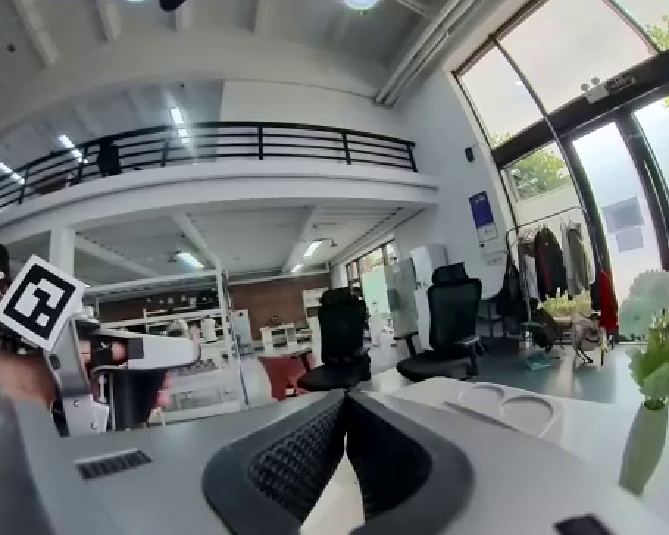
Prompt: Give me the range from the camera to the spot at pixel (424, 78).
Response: 3.09 m

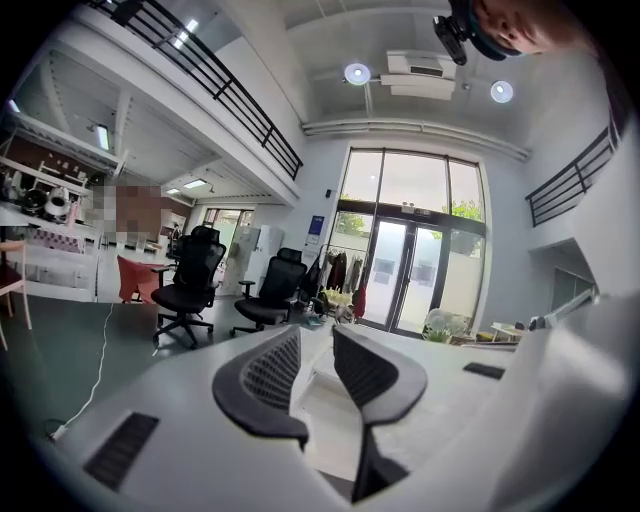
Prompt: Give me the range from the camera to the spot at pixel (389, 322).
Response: 2.87 m

